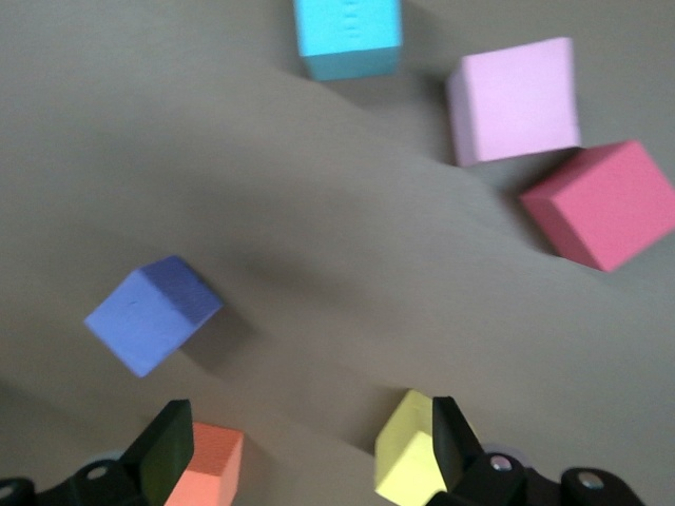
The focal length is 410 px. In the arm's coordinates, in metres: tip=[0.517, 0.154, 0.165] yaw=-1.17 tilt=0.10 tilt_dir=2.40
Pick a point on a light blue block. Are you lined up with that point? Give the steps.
Light blue block: at (350, 39)
Spot straight below the gripper: (344, 295)
Error right in the picture: about 0.011 m
Error up in the picture: about 0.174 m
Picture right, in the arm's axes = (cos(yaw), sin(yaw)) = (cos(-1.17), sin(-1.17)) = (0.390, -0.921)
Picture up, in the arm's axes = (-sin(yaw), cos(yaw)) = (0.921, 0.390)
Move = error right * picture right + error up * picture up = 0.011 * (0.390, -0.921) + 0.174 * (0.921, 0.390) = (0.165, 0.058) m
Target = tip + move = (0.517, 0.154) + (0.165, 0.058) = (0.682, 0.212) m
Distance to move = sqrt(0.165^2 + 0.058^2) = 0.175 m
Lined up (within 0.02 m)? 0.175 >= 0.02, so no
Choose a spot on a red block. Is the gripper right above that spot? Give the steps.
Red block: at (209, 480)
Spot straight below the gripper: (344, 295)
Error right in the picture: about -0.098 m
Error up in the picture: about -0.128 m
Picture right, in the arm's axes = (cos(yaw), sin(yaw)) = (cos(-1.17), sin(-1.17)) = (0.390, -0.921)
Picture up, in the arm's axes = (-sin(yaw), cos(yaw)) = (0.921, 0.390)
Move = error right * picture right + error up * picture up = -0.098 * (0.390, -0.921) + (-0.128) * (0.921, 0.390) = (-0.156, 0.040) m
Target = tip + move = (0.517, 0.154) + (-0.156, 0.040) = (0.361, 0.194) m
Distance to move = sqrt((-0.156)^2 + 0.040^2) = 0.161 m
Lined up (within 0.02 m)? 0.161 >= 0.02, so no
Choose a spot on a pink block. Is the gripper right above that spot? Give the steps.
Pink block: at (512, 102)
Spot straight below the gripper: (344, 295)
Error right in the picture: about 0.107 m
Error up in the picture: about 0.135 m
Picture right, in the arm's axes = (cos(yaw), sin(yaw)) = (cos(-1.17), sin(-1.17)) = (0.390, -0.921)
Picture up, in the arm's axes = (-sin(yaw), cos(yaw)) = (0.921, 0.390)
Move = error right * picture right + error up * picture up = 0.107 * (0.390, -0.921) + 0.135 * (0.921, 0.390) = (0.166, -0.046) m
Target = tip + move = (0.517, 0.154) + (0.166, -0.046) = (0.683, 0.108) m
Distance to move = sqrt(0.166^2 + (-0.046)^2) = 0.172 m
Lined up (within 0.02 m)? 0.172 >= 0.02, so no
